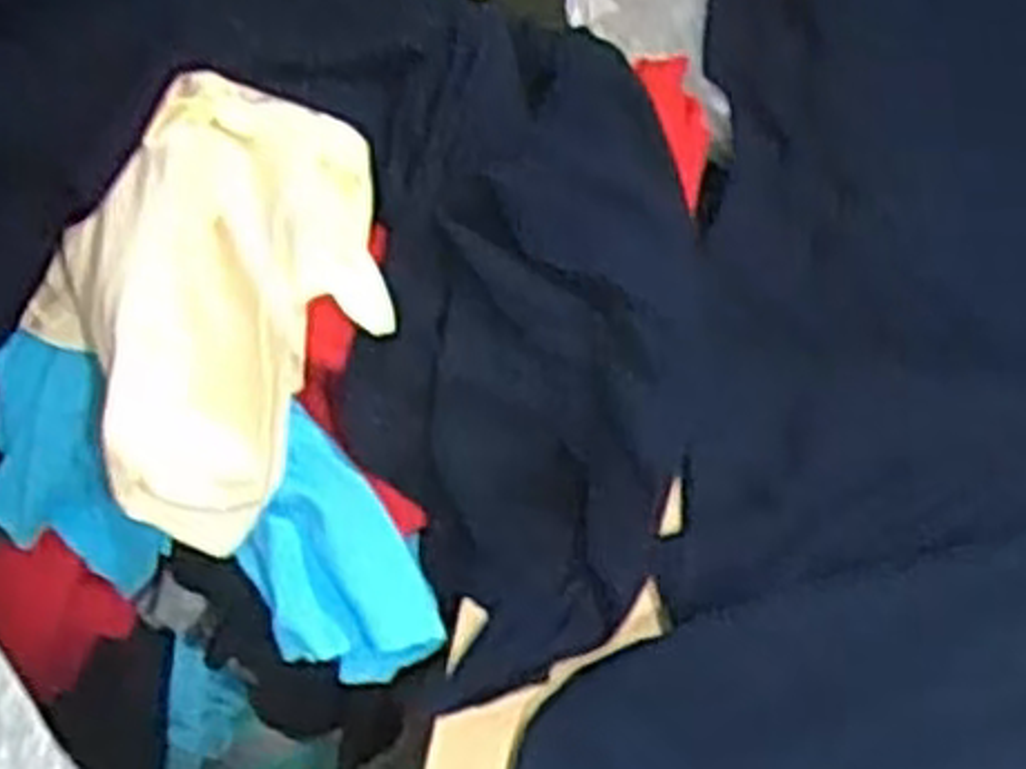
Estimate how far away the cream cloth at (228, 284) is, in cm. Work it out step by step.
Opposite edges: (366, 139), (114, 498)
True size ≈ 23.4 cm
Size in pixels = sqrt((366 - 114)^2 + (498 - 139)^2) = 439 px
Focal length ≈ 1490 px
Distance from the camera = focal length * true size / size in pixels = 1490 * 23.4 / 439 = 79.4 cm
